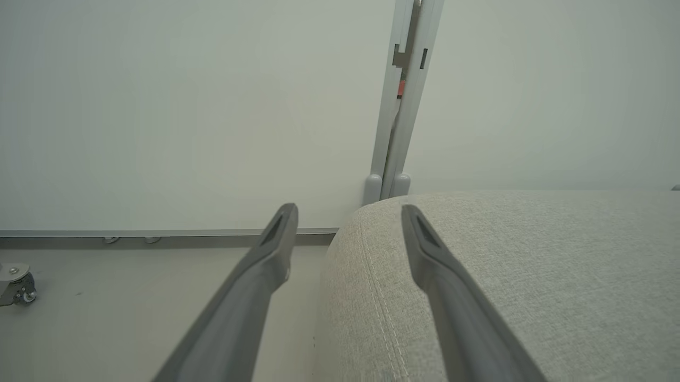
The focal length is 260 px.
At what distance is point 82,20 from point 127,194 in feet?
1.09

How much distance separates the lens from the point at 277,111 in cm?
50.7

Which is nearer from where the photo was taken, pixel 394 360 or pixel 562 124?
pixel 394 360

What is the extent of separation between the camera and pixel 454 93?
1.735 ft

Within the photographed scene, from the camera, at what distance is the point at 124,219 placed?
0.59 m

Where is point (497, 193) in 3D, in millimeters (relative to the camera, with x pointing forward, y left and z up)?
(344, -210, -5)

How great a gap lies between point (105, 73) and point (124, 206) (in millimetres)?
286

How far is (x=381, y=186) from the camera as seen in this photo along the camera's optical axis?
0.61 metres

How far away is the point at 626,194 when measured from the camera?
14.04 inches

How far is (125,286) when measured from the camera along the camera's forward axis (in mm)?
567

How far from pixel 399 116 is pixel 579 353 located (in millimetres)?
470

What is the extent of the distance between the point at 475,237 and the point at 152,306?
62.9 centimetres

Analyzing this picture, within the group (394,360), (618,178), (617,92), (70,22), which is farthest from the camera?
(618,178)

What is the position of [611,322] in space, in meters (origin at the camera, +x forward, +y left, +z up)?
(0.171, -0.190, -0.093)

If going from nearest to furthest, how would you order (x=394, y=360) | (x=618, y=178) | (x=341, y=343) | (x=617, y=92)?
(x=394, y=360), (x=341, y=343), (x=617, y=92), (x=618, y=178)

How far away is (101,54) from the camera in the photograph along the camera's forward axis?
0.42m

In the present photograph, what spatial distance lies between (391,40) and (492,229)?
0.38 m

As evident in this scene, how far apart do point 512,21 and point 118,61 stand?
0.71m

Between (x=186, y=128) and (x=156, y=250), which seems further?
(x=156, y=250)

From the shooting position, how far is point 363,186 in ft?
2.03

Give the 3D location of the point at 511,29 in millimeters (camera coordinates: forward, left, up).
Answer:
(476, -325, 304)

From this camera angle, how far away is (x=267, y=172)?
0.57 meters

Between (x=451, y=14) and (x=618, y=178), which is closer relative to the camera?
(x=451, y=14)
